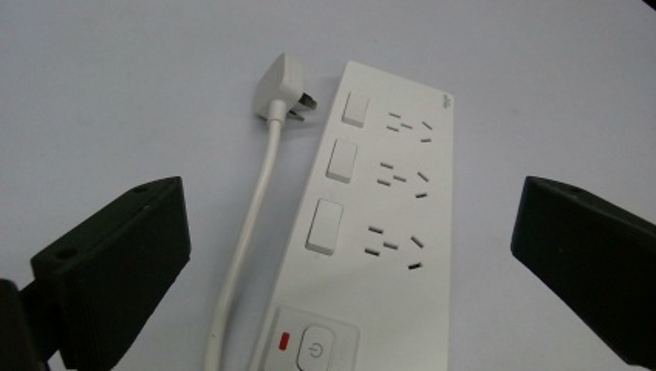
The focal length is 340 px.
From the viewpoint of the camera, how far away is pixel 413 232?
0.598ft

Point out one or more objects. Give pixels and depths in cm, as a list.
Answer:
- white plug (282,93): 20.6 cm
- flat white plastic power strip (387,224): 18.2 cm

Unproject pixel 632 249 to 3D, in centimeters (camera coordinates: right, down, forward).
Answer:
(5.9, 1.2, 6.5)

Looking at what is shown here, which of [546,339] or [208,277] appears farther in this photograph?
[546,339]

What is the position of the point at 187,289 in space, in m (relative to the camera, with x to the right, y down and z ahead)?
(-0.070, 0.052, 0.167)

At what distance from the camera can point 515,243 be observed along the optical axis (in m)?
0.094

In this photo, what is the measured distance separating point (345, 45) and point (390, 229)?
18.6 cm

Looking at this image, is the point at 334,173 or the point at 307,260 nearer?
the point at 307,260

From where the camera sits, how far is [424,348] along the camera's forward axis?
0.152 metres

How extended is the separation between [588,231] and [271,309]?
119 mm

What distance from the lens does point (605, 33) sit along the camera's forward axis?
41.7 centimetres

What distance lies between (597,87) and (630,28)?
182 millimetres

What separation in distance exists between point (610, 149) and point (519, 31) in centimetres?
16.4

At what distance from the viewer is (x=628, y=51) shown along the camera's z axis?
403 mm

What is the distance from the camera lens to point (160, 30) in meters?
0.258

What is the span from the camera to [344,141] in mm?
205

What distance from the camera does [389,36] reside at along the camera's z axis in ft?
1.031

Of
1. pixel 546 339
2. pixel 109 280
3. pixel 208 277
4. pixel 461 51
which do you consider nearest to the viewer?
pixel 109 280
